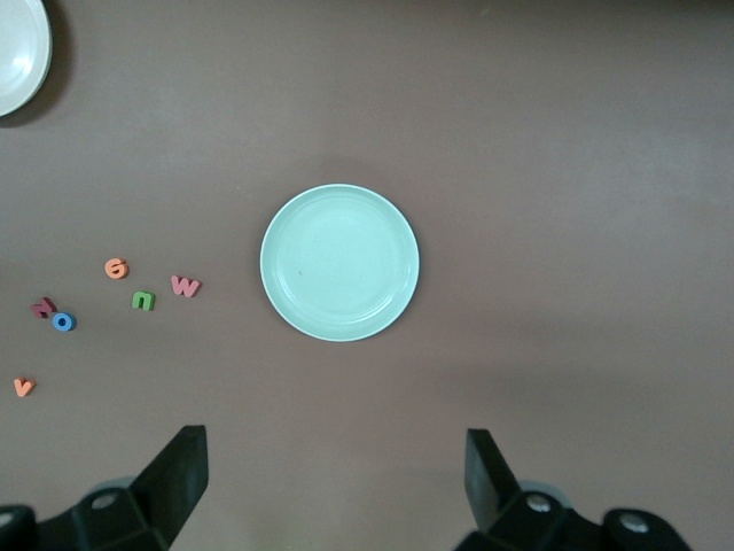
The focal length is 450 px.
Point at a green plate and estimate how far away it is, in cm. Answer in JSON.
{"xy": [341, 262], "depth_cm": 57.8}
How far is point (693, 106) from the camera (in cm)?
54.9
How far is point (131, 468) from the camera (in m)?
0.634
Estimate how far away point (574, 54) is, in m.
0.539
